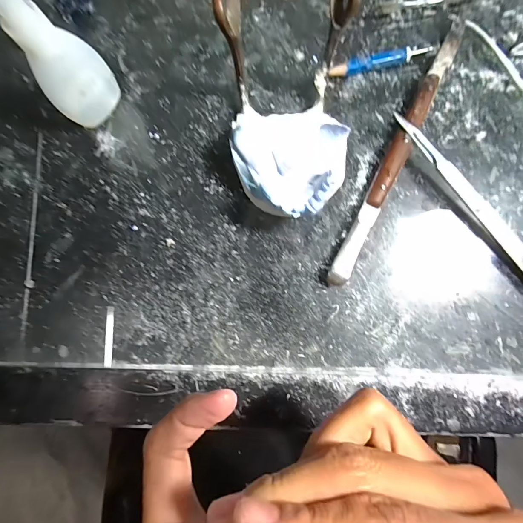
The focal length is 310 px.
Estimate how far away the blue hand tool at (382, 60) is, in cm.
18.6
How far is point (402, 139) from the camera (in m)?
0.176
